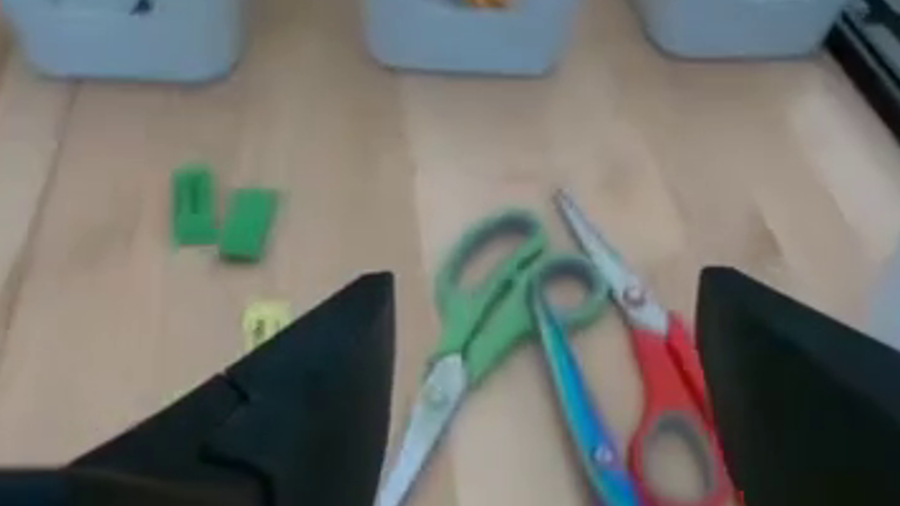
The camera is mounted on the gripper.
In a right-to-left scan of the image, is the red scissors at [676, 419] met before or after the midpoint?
Before.

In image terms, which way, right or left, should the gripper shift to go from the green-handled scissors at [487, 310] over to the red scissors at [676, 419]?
Right.

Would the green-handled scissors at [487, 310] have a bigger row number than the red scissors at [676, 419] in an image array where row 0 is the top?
No.

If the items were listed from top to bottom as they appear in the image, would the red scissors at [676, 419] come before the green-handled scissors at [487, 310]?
No.

